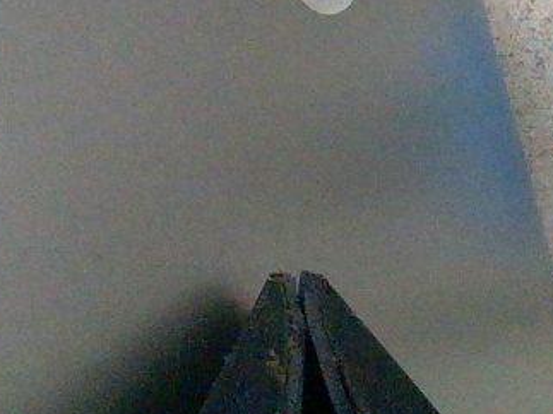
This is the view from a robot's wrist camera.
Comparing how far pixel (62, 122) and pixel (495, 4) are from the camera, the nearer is pixel (62, 122).
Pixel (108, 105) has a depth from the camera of 9.2 centimetres.
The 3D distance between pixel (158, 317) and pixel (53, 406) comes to 1.8 centimetres.
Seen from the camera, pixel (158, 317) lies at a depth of 9.5 centimetres.
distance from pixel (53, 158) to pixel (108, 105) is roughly 1.1 centimetres
